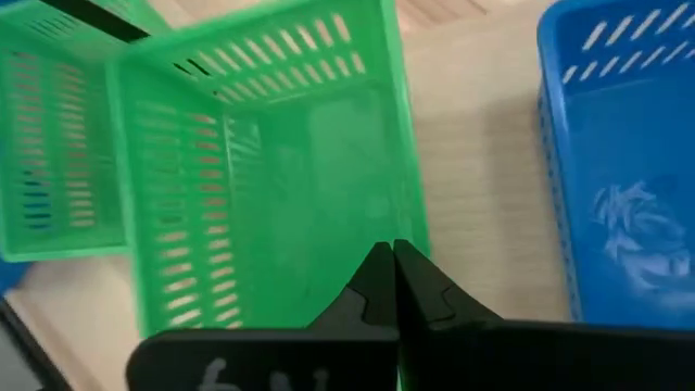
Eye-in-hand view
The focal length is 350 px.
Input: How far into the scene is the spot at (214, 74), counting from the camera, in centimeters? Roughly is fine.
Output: It's about 19 centimetres away.
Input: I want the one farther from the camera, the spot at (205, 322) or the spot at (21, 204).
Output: the spot at (21, 204)
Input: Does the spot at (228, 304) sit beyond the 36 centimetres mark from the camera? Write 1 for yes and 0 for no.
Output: 0
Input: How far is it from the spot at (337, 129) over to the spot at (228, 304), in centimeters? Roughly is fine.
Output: It's about 12 centimetres.
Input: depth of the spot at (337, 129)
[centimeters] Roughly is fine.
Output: About 22 centimetres from the camera.
